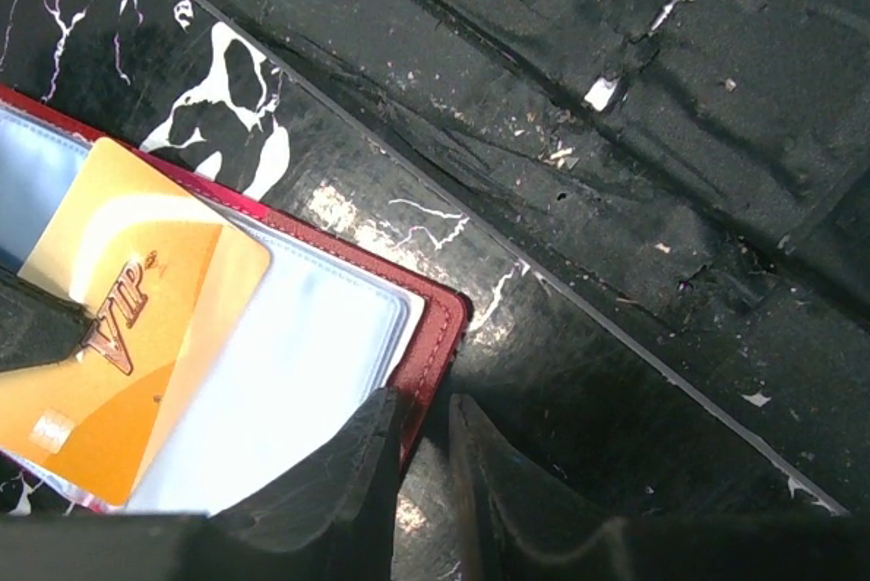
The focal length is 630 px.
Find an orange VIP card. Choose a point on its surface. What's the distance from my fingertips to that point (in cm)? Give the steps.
Where the fingertips would meet: pixel (422, 406), depth ≈ 14.9 cm
Orange VIP card: pixel (141, 255), depth ≈ 16.0 cm
Ahead = object depth − fingertip depth = 16.0 − 14.9 = 1.1 cm
Right of the fingertips ≈ -7.2 cm
Down from the fingertips ≈ -3.7 cm
Straight-line distance = √(ahead² + right² + down²) = √(1.1² + (-7.2)² + (-3.7)²) = 8.2 cm
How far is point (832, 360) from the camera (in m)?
0.143
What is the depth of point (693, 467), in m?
0.138
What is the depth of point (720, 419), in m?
0.136
